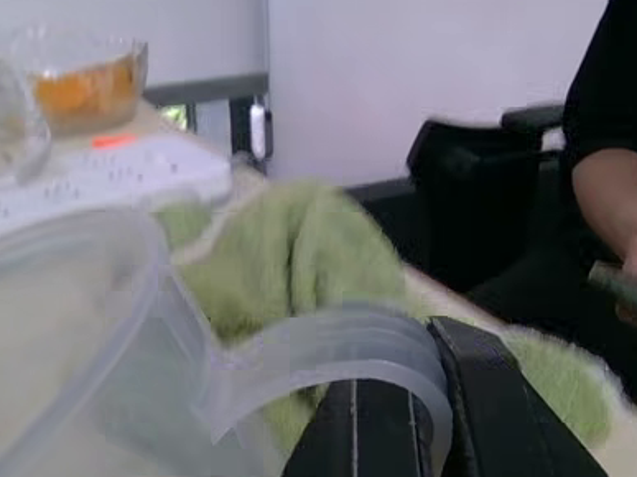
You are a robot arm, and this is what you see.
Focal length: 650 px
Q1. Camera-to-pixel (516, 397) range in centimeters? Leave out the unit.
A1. 7.1

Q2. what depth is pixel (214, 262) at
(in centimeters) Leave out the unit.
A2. 25.1

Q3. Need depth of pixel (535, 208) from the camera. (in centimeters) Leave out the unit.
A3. 85.3

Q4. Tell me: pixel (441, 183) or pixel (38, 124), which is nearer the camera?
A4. pixel (38, 124)

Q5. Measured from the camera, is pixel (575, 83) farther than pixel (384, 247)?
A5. yes

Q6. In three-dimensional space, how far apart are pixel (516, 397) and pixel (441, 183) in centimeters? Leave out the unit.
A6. 79.1

